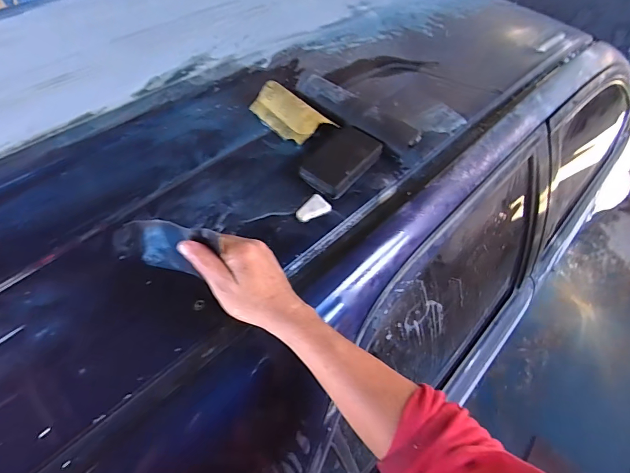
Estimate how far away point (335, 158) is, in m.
0.593
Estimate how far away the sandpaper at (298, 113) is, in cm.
65.2
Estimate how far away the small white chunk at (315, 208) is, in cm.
54.9
